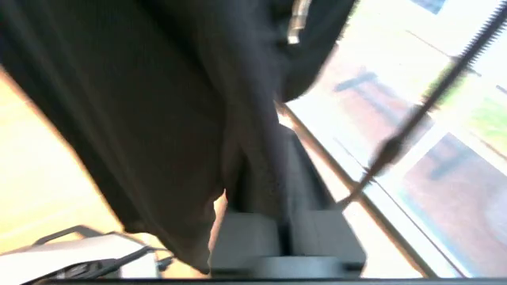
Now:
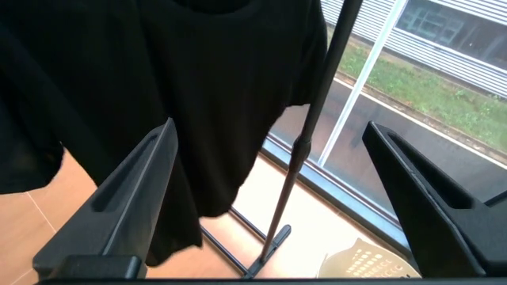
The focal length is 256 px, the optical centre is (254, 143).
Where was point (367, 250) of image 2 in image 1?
out of view
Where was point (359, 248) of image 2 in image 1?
out of view
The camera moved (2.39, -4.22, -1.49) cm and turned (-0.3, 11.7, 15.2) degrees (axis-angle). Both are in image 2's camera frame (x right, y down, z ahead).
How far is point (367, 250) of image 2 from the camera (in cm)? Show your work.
Match in image 1: out of view, so can't triangulate
Depth by eye ~ 104.5 cm
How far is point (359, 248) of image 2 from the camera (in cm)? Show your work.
Match in image 1: out of view, so can't triangulate
Depth by eye ~ 106.9 cm
